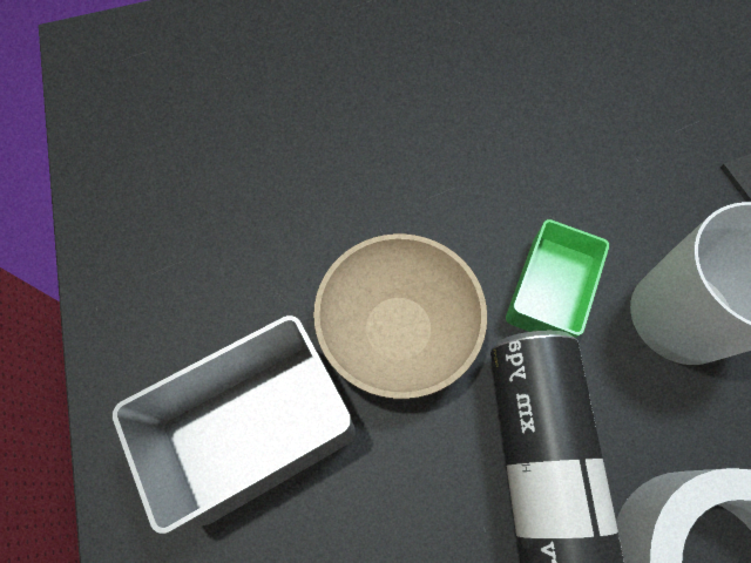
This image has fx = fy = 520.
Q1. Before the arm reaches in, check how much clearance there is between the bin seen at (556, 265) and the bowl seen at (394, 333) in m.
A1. ~0.024 m

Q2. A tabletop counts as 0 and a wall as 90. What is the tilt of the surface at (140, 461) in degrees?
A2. ~90 degrees

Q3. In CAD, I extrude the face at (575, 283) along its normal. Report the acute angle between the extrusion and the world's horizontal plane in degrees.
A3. ~90 degrees

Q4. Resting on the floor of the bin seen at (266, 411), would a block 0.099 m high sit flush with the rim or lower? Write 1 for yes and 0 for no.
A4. 0

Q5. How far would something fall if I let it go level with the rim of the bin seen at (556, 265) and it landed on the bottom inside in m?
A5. ~0.024 m

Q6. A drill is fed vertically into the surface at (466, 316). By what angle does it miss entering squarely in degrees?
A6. ~55 degrees

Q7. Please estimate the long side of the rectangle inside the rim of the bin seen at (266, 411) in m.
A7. ~0.104 m

